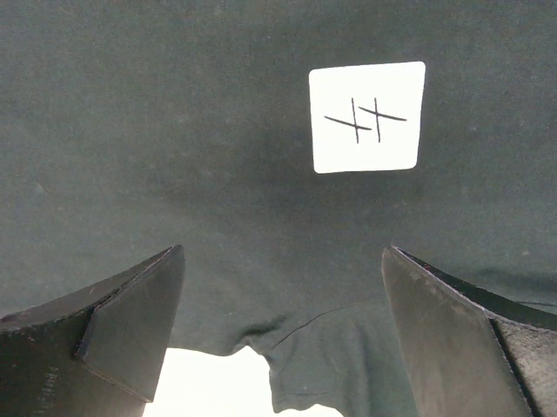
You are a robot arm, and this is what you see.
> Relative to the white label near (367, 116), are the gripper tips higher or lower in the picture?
The gripper tips are lower in the picture.
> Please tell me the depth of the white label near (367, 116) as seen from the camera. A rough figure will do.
16 centimeters.
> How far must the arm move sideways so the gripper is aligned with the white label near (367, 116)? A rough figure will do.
Roughly 4 centimeters right for the white label near (367, 116).
